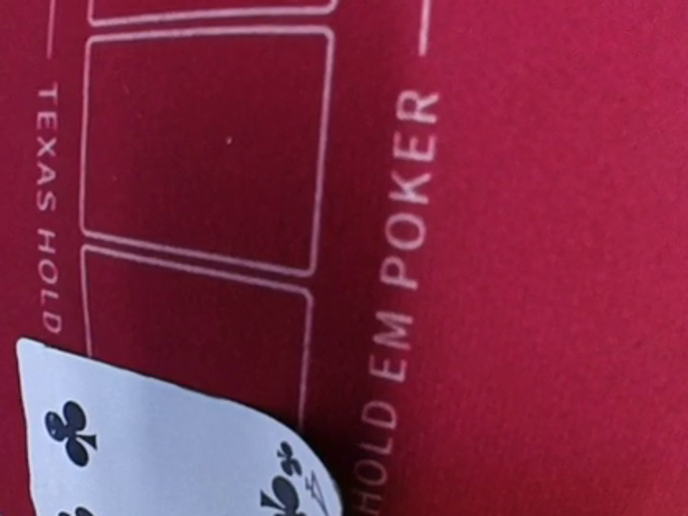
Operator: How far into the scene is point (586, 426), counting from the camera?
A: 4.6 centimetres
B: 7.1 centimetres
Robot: B: 7.1 centimetres
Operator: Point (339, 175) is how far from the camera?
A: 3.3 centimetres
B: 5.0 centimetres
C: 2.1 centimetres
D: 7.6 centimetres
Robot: D: 7.6 centimetres
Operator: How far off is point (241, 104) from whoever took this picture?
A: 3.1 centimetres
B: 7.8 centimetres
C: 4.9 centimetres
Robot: B: 7.8 centimetres
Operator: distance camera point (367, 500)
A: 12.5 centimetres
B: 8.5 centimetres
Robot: B: 8.5 centimetres
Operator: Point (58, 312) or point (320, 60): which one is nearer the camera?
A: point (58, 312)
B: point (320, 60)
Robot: B: point (320, 60)
